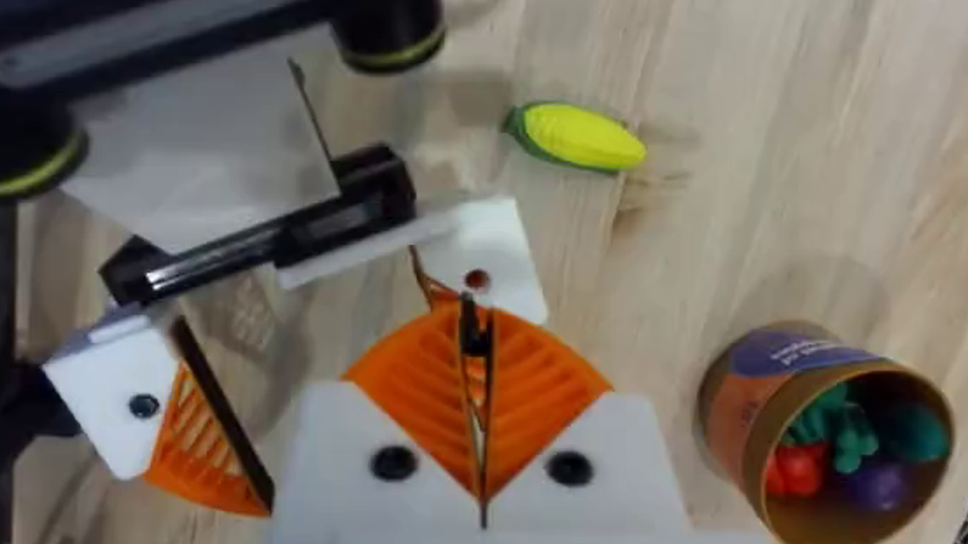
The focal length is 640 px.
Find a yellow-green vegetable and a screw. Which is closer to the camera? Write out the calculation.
Yellow-green vegetable: pixel (566, 133), depth ≈ 38.2 cm
Screw: pixel (394, 459), depth ≈ 14.3 cm
Depths: 14.3 < 38.2
Closer: screw
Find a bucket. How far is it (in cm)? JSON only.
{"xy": [786, 361], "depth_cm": 42.1}
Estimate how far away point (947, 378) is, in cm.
52.7
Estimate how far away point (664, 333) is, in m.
0.467
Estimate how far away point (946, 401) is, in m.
0.404
